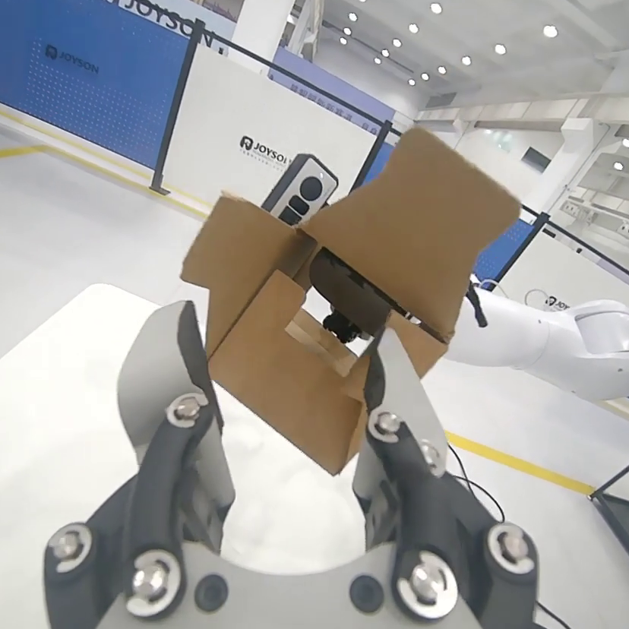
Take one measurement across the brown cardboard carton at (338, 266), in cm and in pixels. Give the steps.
Real size ≈ 12.6 cm
Edges: (235, 397), (439, 140)
Apparent size = √((439 − 235)² + (397 − 140)²) = 328 px
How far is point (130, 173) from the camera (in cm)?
288.0
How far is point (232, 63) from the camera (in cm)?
242.2
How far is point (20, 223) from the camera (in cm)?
171.0
